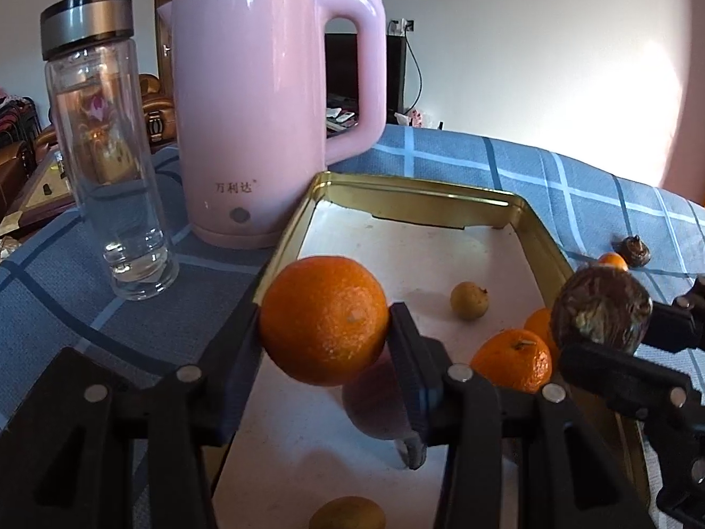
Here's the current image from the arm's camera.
Query: To get the tall pink electric kettle at [247, 29] sharp after focusing on the small orange at [323, 310], would the focus have to move farther out?
Result: Yes.
Query: Which of the image's two halves, right or left, should you print if you want the part of the blue plaid cloth at [48, 298] out of the print?
Result: Right.
